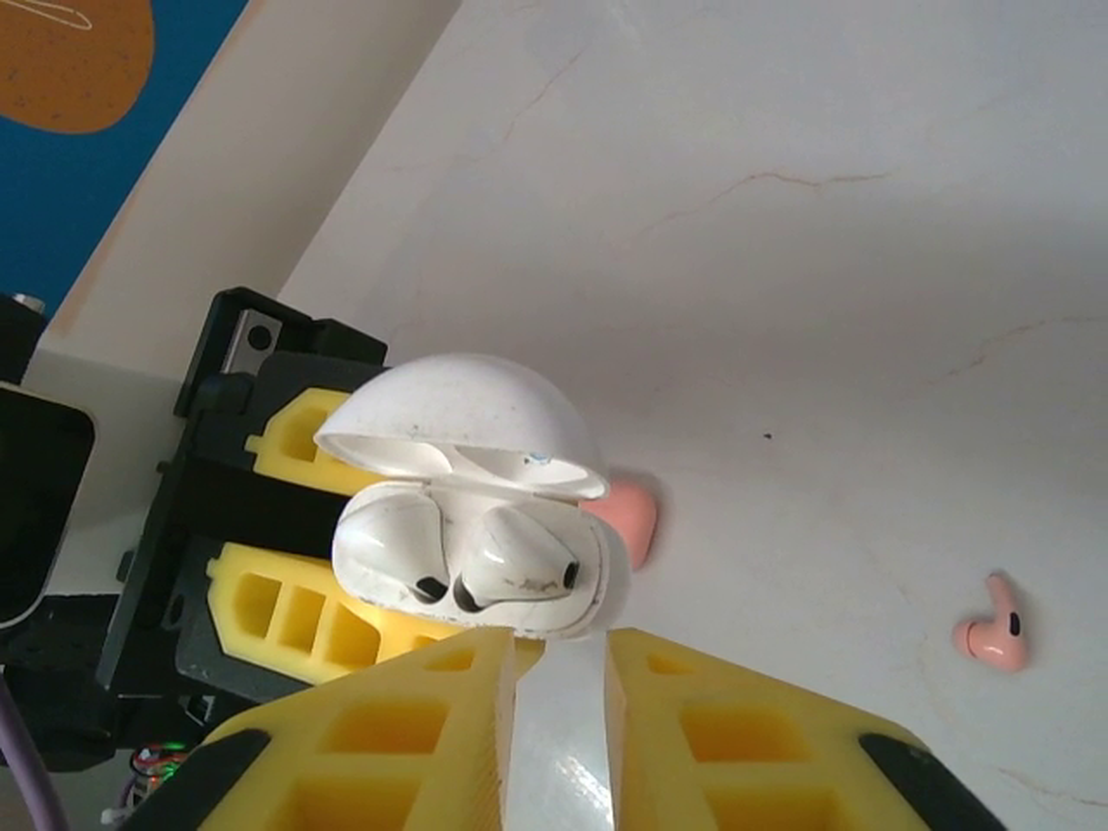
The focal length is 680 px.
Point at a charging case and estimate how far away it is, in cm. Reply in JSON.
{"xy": [471, 433], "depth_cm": 9.2}
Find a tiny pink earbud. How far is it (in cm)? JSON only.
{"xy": [994, 641], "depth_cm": 22.5}
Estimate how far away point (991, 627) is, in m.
0.23
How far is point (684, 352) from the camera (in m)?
0.35
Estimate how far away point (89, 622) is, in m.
0.24
